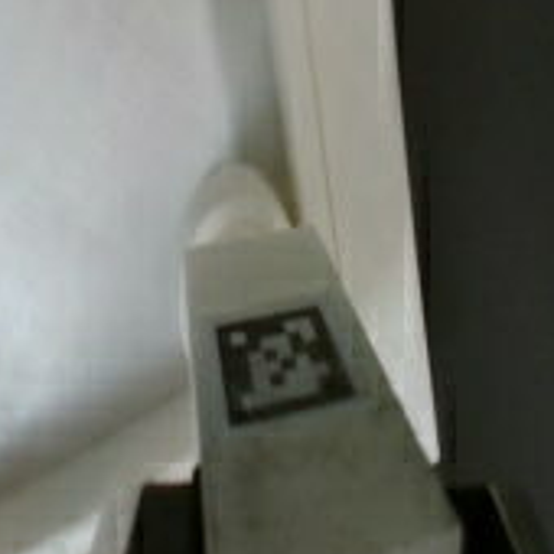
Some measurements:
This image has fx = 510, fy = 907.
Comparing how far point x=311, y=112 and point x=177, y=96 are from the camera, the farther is point x=177, y=96.
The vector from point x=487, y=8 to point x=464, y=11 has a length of 0.3 in.
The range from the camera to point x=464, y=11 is 6.0 in.
